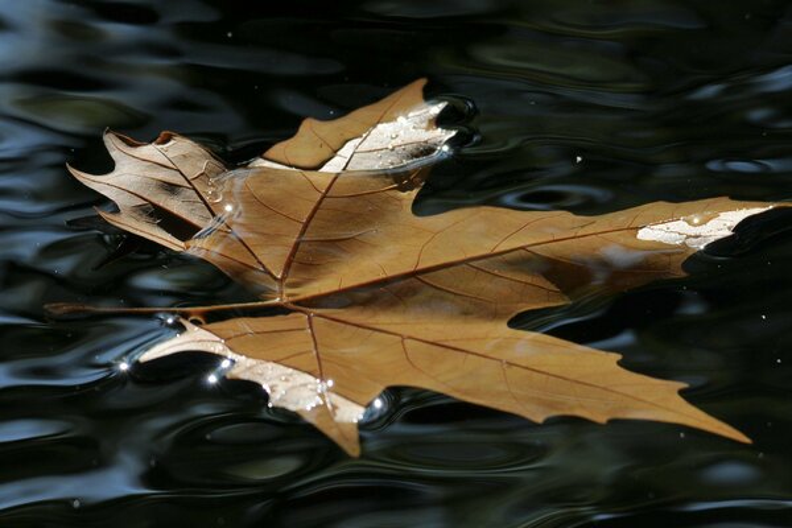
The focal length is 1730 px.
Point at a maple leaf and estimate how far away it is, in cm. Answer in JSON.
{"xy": [403, 271], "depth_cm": 40.6}
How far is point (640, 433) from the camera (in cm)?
36.8
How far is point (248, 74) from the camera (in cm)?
53.9
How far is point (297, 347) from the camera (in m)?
0.38
